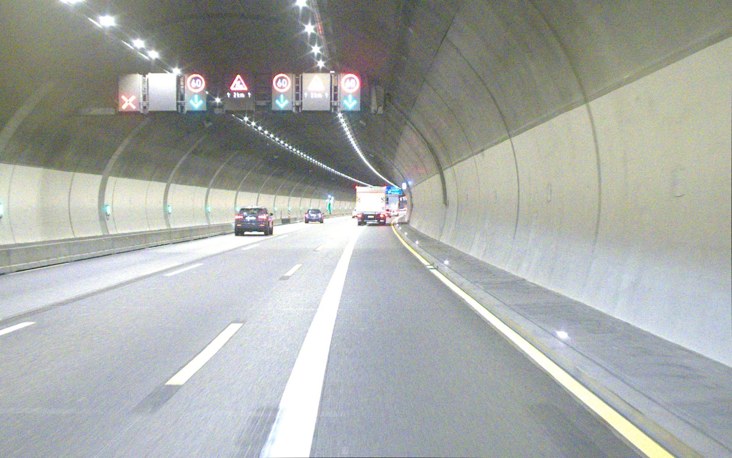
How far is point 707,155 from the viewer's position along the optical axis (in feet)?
44.9

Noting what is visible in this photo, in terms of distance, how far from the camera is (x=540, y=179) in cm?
2731

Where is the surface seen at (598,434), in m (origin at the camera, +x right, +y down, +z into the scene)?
(1.58, 1.41, 8.81)

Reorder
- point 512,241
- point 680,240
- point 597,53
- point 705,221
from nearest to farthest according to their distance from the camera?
point 705,221
point 680,240
point 597,53
point 512,241

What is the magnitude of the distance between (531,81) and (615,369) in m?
13.3

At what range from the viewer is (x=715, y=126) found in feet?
43.6

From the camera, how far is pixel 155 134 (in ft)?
225

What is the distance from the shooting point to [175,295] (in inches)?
868

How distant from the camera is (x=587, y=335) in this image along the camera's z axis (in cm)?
1481

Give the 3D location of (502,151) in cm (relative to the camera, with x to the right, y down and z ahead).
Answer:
(362, -187, 3394)

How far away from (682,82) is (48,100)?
116 feet

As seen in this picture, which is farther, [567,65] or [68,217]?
[68,217]

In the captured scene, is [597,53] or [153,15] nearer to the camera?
[597,53]

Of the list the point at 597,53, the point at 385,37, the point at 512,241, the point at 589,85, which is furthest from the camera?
the point at 385,37

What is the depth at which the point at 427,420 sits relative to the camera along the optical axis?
9.36m

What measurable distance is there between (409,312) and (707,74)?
23.1 ft

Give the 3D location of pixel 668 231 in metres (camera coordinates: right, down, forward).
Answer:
(3.61, 0.08, 15.44)

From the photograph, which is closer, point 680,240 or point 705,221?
point 705,221

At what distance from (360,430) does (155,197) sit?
70311 mm

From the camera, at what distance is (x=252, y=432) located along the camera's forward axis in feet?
28.8

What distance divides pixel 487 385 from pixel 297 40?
4068 cm

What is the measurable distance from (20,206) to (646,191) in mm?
36426

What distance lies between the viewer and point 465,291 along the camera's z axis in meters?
24.0
